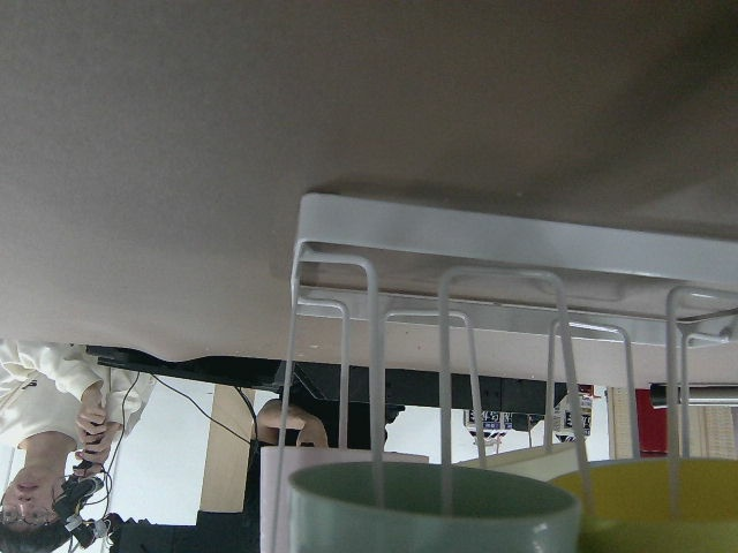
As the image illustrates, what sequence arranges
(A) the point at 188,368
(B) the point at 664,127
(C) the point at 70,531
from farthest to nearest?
(C) the point at 70,531 → (A) the point at 188,368 → (B) the point at 664,127

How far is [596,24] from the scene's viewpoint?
86 millimetres

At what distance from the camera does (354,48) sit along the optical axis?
0.095 m

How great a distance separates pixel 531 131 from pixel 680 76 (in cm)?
3.0

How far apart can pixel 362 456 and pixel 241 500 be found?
3.666ft

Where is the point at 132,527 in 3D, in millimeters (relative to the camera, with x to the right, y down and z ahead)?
(-514, 537, 1158)

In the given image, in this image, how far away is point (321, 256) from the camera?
0.183 m

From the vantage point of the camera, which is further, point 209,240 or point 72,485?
point 72,485

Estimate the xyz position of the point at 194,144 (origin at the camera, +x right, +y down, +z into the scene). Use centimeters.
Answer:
(-4.4, -3.4, 13.4)

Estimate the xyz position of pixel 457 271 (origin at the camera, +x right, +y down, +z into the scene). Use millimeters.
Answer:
(30, -3, 184)

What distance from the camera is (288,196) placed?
16.4 centimetres

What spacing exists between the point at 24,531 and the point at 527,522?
164.4 cm

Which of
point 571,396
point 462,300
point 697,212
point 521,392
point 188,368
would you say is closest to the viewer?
point 697,212

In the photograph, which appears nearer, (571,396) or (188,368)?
(571,396)

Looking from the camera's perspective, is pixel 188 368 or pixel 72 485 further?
pixel 72 485

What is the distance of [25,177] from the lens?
16.2 cm

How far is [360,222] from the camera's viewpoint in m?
0.158

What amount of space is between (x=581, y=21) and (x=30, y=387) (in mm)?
1716

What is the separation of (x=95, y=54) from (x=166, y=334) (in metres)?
0.445

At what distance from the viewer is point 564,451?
24.6 cm

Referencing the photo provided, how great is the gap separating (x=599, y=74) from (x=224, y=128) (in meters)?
0.081

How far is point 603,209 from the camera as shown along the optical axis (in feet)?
0.514

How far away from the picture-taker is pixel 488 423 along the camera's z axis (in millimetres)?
824
